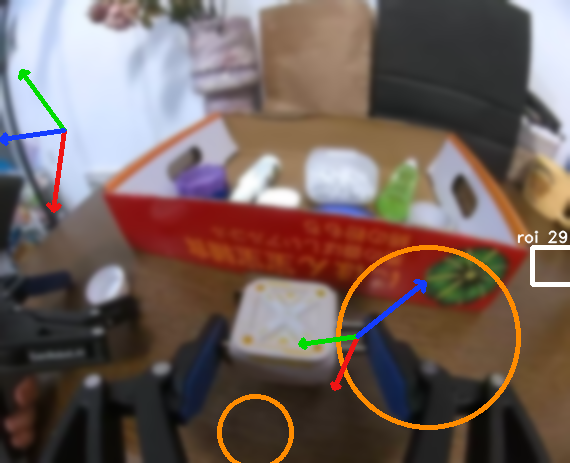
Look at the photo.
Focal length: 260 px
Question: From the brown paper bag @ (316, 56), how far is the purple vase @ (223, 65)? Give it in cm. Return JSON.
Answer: {"result_cm": 15.8}

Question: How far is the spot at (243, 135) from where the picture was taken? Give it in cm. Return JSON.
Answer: {"result_cm": 35.5}

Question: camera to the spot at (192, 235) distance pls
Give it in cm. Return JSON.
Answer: {"result_cm": 17.4}

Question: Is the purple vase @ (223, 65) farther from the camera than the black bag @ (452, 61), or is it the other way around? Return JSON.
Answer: {"result": "purple vase"}

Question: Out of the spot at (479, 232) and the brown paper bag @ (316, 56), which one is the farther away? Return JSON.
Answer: {"result": "brown paper bag @ (316, 56)"}

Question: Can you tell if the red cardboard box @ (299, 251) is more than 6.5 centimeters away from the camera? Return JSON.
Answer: {"result": true}

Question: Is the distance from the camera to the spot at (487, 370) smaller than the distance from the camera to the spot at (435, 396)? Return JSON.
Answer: {"result": false}

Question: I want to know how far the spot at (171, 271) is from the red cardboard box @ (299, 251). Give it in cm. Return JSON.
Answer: {"result_cm": 11.5}

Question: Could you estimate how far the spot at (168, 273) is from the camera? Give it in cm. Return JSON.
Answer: {"result_cm": 19.6}

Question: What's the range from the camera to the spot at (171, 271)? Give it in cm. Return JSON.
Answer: {"result_cm": 19.7}

